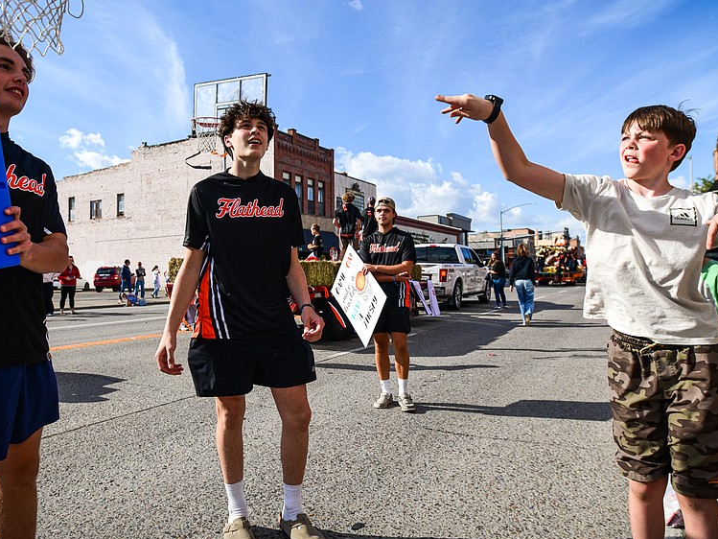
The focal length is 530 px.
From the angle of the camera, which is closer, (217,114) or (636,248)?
(636,248)

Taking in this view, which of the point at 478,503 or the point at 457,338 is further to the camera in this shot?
the point at 457,338

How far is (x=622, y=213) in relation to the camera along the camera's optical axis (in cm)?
221

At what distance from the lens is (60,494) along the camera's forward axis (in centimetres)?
337

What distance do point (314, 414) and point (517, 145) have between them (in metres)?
3.76

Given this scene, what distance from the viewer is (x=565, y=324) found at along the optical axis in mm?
13086

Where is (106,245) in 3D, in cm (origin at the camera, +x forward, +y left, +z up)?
(3807, 1833, 182)

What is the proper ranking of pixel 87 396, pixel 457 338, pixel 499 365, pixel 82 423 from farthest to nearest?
pixel 457 338 > pixel 499 365 > pixel 87 396 > pixel 82 423

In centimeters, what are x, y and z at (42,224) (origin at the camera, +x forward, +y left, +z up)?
(208, 126, 18)

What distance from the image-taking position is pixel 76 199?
1574 inches

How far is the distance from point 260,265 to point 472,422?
122 inches

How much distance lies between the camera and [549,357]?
344 inches

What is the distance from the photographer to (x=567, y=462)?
4033mm

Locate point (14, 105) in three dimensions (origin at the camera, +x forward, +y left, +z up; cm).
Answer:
(197, 132, 63)

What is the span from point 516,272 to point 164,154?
29426 mm

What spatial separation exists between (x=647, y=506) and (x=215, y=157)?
31773 mm

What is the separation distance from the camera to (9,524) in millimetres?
1996

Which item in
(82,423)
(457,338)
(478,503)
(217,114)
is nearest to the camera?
(478,503)

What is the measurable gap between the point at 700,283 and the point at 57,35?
2.94 m

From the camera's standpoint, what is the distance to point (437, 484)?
3596 mm

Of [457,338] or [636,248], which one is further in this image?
[457,338]

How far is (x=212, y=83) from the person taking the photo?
31784 millimetres

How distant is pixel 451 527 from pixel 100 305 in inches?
933
